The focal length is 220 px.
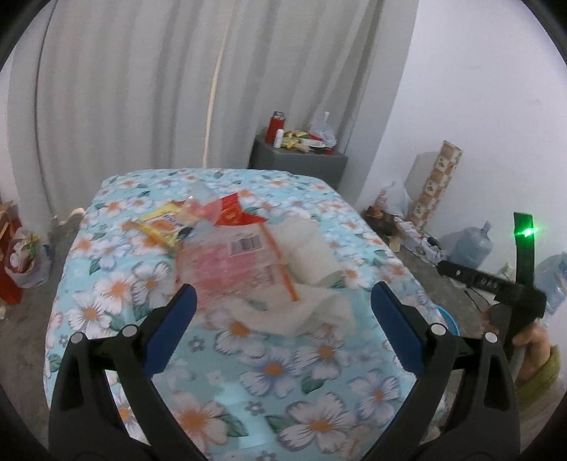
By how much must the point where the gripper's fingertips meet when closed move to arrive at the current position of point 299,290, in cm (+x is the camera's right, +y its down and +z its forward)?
(1.6, 3.5, 10.5)

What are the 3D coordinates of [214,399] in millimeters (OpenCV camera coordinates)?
(-66, 159, 147)

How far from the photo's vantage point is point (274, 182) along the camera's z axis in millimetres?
537

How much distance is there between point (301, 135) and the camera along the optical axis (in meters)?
1.24

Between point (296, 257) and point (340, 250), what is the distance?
13.8 centimetres

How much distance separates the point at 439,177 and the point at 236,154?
4.468ft

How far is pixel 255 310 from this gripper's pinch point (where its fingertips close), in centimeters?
12.7

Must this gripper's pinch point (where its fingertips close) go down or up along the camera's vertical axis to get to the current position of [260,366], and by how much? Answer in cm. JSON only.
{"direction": "down", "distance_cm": 10.8}

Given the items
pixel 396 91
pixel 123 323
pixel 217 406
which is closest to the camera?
pixel 217 406

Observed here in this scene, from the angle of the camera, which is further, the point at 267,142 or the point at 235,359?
the point at 267,142

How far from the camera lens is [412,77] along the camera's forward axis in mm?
993

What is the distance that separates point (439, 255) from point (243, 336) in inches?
59.45

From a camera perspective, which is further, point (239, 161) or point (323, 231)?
point (239, 161)

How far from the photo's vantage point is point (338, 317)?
21.1 centimetres

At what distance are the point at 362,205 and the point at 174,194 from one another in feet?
4.59

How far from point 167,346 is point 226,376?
0.470 feet

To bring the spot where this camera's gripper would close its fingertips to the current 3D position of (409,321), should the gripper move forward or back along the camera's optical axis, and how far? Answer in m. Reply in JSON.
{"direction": "back", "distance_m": 0.059}

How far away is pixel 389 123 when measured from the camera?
3.849ft

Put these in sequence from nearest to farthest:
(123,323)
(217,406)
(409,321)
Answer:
(409,321) → (217,406) → (123,323)

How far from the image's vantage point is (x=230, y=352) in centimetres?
19.3

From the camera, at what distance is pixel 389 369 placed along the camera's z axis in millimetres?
200

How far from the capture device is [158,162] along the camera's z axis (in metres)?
1.01

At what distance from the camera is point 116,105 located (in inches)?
27.31

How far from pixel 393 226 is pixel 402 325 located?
1.44 m

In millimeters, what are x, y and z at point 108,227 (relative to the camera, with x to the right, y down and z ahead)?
(-298, 0, 278)

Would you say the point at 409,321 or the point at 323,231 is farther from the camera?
the point at 323,231

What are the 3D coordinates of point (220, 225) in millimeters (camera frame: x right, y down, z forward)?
(-109, -2, 352)
